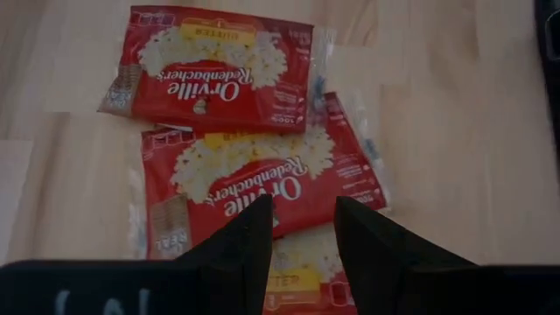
1. What's the distance to the spot at pixel (241, 89) from the camera position? No need to be exact.
approx. 22 centimeters
2. How far does the spot at pixel (437, 182) lie from the point of view of this shot? No need to be exact.
approx. 23 centimeters
3. Which one is less deep in the scene, the spot at pixel (290, 293) or the spot at pixel (461, 89)?
the spot at pixel (290, 293)
4. Do you think the spot at pixel (494, 135) or the spot at pixel (199, 192) is closer to the camera?
the spot at pixel (199, 192)
